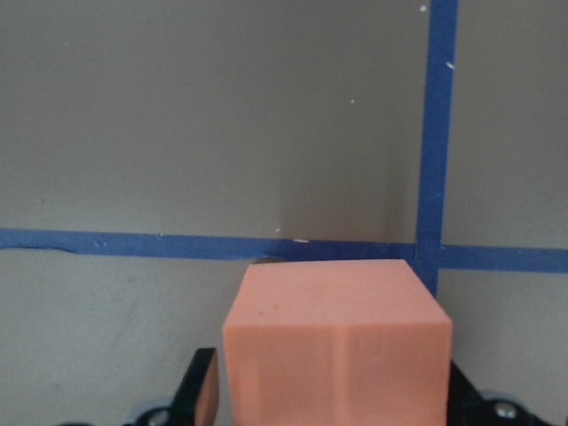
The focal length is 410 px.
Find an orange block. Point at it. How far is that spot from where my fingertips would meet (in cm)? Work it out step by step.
Where the fingertips would meet: pixel (316, 362), depth ≈ 16.0 cm
Orange block: pixel (338, 342), depth ≈ 10.6 cm
Forward = object depth − fingertip depth = 10.6 − 16.0 = -5.4 cm
Right of the fingertips ≈ 0.2 cm
Down from the fingertips ≈ -2.5 cm
Distance = √(forward² + right² + down²) = √((-5.4)² + 0.2² + (-2.5)²) = 6.0 cm
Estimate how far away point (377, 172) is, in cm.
16.0
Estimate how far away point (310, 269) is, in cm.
15.4
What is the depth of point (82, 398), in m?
0.186
